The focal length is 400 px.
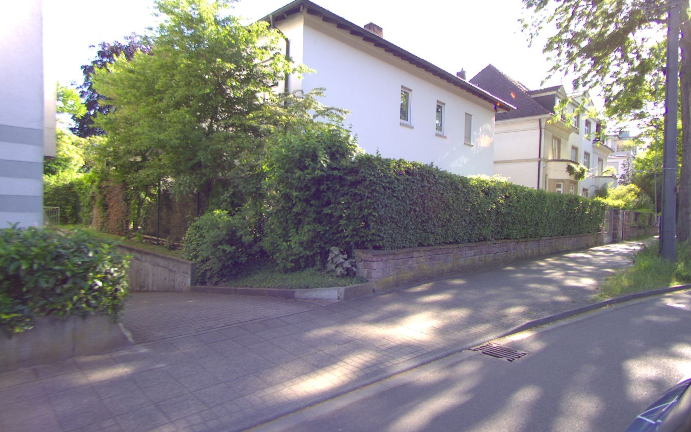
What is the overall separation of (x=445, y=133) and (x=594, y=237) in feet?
26.0

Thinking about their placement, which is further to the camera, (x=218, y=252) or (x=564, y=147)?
(x=564, y=147)

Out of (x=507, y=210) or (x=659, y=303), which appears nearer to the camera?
(x=659, y=303)

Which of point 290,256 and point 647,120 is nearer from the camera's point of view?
point 290,256

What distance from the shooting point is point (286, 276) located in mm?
7220

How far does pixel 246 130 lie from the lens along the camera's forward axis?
11.5m

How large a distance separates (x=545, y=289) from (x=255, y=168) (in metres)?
6.69

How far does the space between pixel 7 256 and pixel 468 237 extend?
8.48 meters

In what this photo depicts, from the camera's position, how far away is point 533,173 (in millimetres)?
28994

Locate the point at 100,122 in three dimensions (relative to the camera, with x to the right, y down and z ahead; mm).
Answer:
(-9164, -3366, 14591)

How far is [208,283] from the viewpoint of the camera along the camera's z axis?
28.5 ft

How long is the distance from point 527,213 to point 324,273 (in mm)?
7274

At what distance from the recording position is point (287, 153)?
23.9ft

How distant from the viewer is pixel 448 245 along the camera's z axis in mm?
8800

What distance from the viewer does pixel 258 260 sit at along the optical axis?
869 cm

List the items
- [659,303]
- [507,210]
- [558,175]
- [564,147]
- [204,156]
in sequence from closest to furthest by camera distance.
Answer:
[659,303], [204,156], [507,210], [558,175], [564,147]

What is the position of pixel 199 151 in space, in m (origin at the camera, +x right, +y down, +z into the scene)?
(-3.40, -1.45, 9.19)

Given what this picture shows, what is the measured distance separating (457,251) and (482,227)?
132cm

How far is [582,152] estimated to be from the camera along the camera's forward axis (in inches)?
1389

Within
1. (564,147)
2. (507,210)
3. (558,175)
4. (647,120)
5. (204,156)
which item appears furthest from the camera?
(564,147)

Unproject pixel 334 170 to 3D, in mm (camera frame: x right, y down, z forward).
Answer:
(-197, -787, 7245)

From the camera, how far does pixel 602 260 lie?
12.7 meters

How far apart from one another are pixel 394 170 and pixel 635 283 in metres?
6.06
